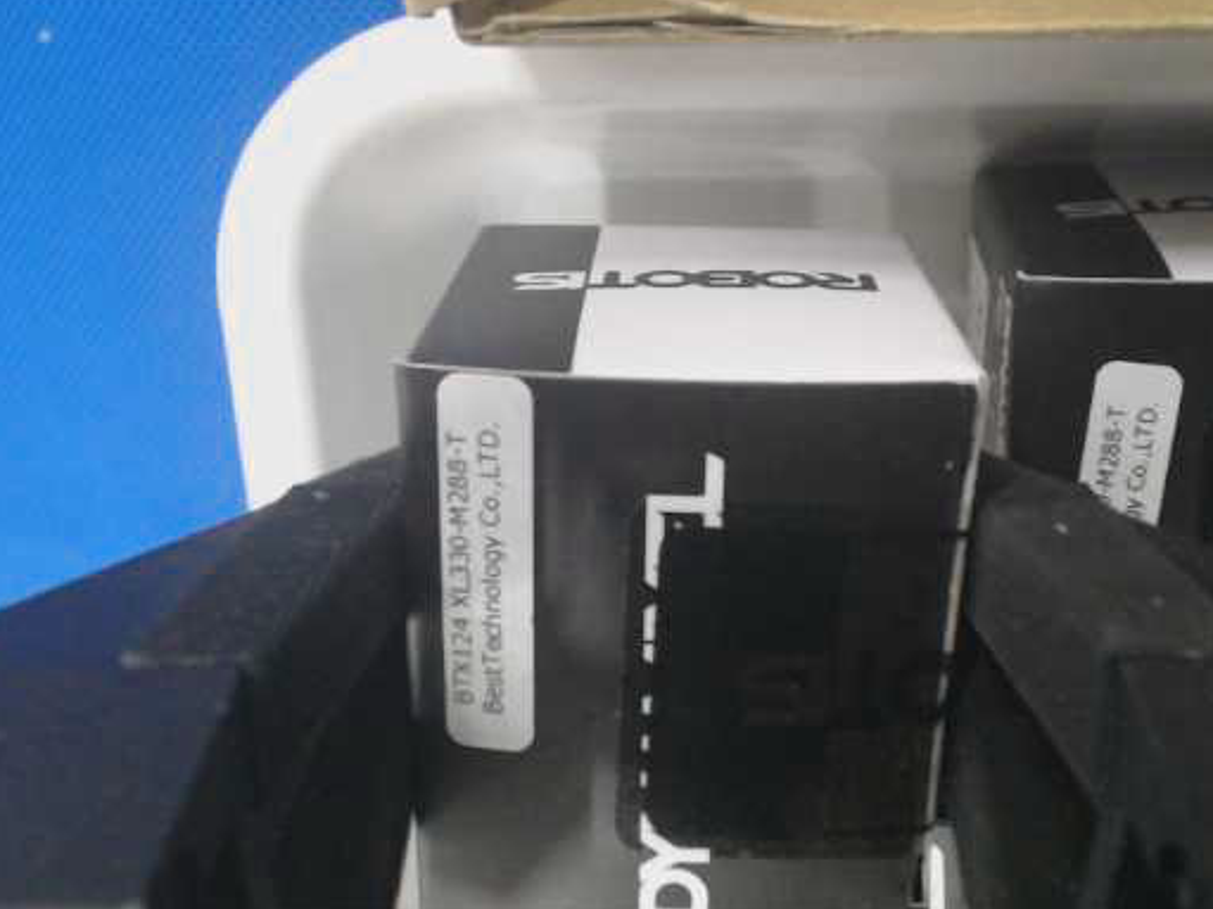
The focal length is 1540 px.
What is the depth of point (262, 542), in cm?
11.6
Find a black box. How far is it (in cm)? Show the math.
Location: (689, 440)
Endpoints: (416, 569), (957, 576)
Apparent size = √((957 - 416)² + (576 - 569)²) = 541 px
Actual size ≈ 4.3 cm
Distance from the camera = focal length · actual size / apparent size = 1540 · 4.3 / 541 = 12.2 cm
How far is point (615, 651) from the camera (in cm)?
12.8
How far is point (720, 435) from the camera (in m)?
0.116
